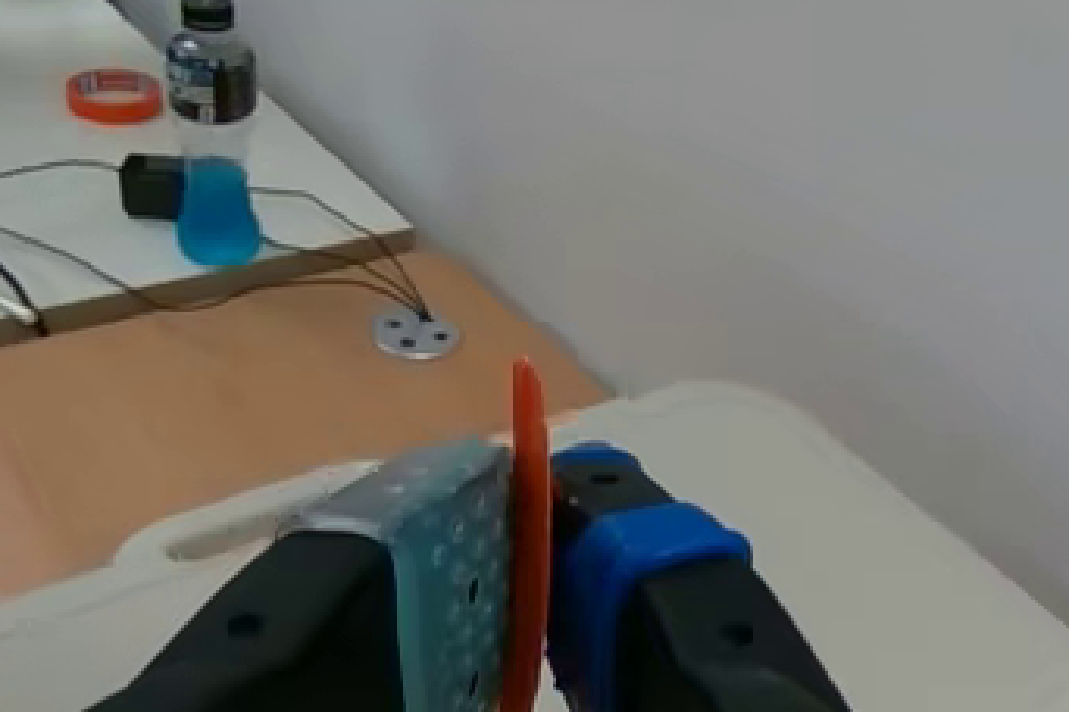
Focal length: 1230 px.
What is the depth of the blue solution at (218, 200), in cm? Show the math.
Physical span ≈ 8.8 cm
Edges: (218, 160), (218, 263)
Span in the image = 263 − 160 = 103 px
Distance = focal length × physical span / span in the image = 1230 × 8.8 / 103 = 105.1 cm
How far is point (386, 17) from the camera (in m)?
1.125
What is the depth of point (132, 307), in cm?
101.1
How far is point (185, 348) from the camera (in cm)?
97.8
